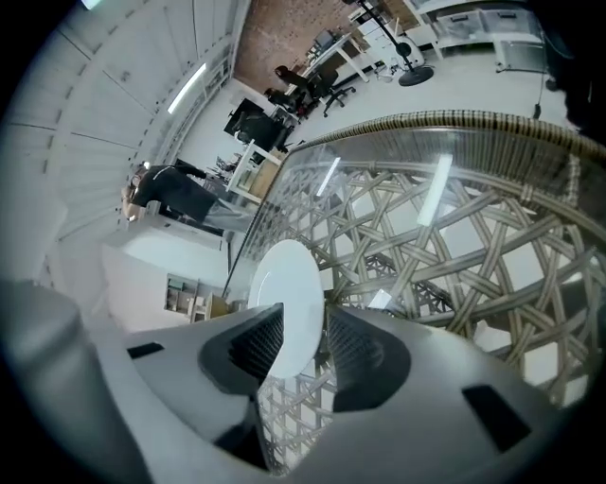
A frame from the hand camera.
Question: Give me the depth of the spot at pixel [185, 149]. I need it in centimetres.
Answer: about 317.7 centimetres

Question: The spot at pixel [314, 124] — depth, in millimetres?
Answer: about 2373 millimetres

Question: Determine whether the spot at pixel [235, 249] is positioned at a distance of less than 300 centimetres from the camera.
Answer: no

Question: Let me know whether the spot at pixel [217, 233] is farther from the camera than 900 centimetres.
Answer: no

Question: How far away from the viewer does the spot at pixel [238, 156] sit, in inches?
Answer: about 89.4 inches

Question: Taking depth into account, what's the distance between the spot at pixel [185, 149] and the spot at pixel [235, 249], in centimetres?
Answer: about 347.8 centimetres

